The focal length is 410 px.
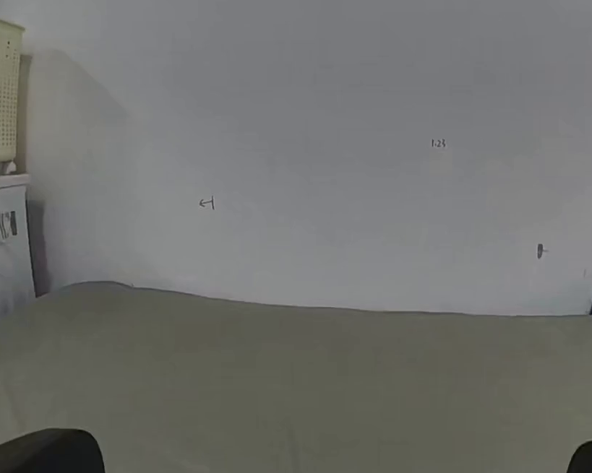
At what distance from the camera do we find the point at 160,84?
1.132 m

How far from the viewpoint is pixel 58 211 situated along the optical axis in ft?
4.117

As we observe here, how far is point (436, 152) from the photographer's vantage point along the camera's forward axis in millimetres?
1058

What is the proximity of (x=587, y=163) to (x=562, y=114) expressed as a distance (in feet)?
0.551

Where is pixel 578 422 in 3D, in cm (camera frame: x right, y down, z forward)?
(45.5, 30.5, 51.6)

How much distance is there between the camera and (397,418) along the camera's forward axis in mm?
581

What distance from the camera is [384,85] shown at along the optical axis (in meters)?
1.045

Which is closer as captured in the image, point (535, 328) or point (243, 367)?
point (243, 367)

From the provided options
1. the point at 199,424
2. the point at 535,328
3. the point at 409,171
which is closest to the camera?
the point at 199,424

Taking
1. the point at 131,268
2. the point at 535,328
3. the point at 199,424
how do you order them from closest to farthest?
the point at 199,424 → the point at 535,328 → the point at 131,268

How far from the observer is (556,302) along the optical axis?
1.072 meters

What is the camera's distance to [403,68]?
1029 millimetres

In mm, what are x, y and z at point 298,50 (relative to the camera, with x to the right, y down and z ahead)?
(-2, -514, 1059)

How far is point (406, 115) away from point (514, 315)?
67.3 cm

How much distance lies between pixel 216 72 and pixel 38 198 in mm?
759

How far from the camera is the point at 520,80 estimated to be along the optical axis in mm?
987

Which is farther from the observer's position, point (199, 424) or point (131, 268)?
point (131, 268)

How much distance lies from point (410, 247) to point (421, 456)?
692 mm

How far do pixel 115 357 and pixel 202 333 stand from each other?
0.698 ft

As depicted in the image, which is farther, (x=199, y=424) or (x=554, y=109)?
(x=554, y=109)

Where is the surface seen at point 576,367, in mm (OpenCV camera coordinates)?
(584, 276, 696)

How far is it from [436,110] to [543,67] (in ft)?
1.189

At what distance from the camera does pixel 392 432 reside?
0.548m
